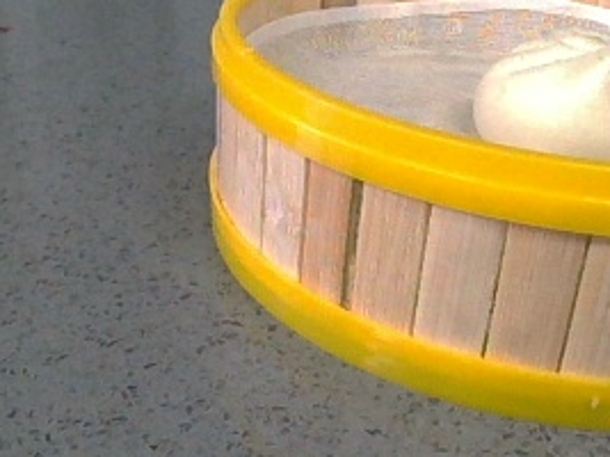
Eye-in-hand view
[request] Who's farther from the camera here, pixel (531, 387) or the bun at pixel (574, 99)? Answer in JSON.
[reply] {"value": "bun at pixel (574, 99)"}
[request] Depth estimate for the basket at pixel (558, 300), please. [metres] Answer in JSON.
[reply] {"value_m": 0.204}
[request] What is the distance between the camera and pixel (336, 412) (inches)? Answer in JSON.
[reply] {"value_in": 8.6}
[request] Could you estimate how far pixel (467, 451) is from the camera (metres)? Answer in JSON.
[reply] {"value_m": 0.210}
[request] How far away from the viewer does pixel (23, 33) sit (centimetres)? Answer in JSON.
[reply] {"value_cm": 47.3}
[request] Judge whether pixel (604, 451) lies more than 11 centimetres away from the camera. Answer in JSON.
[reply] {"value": true}
